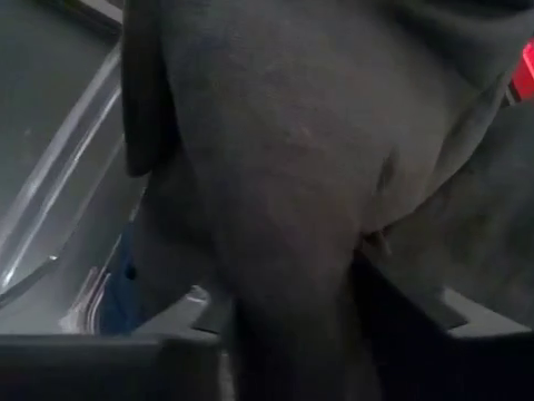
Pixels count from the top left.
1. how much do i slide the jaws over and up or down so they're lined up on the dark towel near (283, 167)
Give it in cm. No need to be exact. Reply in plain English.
Jog 1 centimeter left and 3 centimeters up.
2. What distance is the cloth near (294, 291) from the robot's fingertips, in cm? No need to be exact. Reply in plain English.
I'd put it at 3 centimeters.
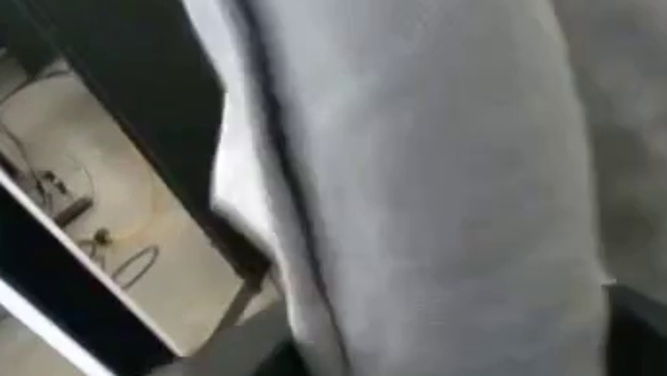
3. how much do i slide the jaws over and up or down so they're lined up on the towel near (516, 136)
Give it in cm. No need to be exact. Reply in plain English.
Jog 0 centimeters right and 4 centimeters up.
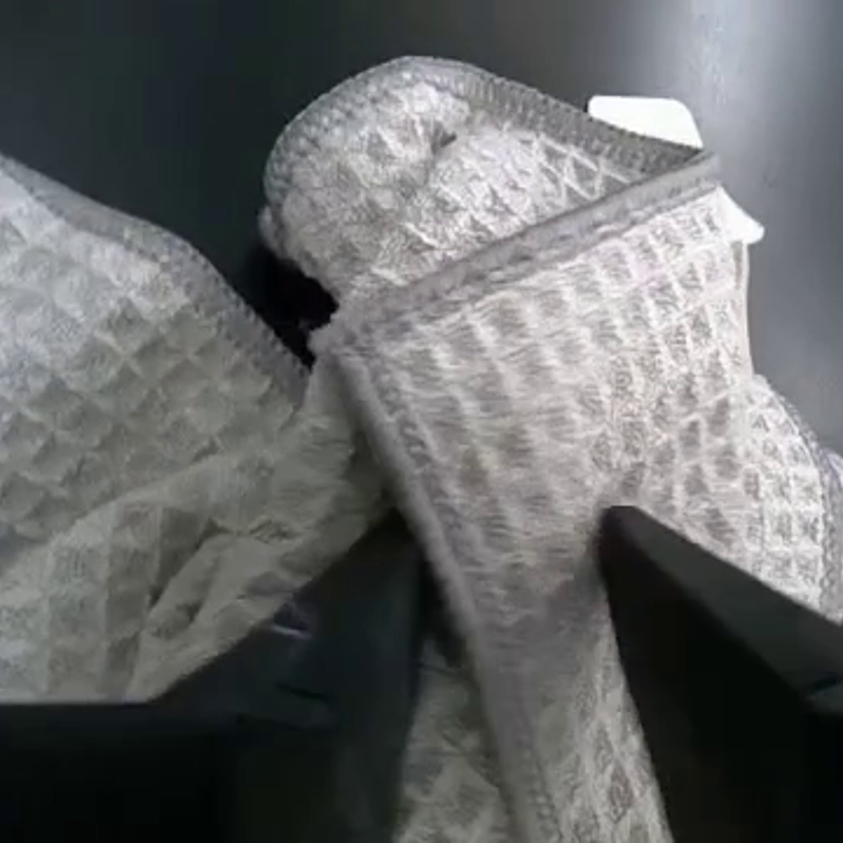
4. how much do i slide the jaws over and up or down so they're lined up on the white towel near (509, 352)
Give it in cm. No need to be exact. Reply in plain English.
Jog 0 centimeters left and 3 centimeters up.
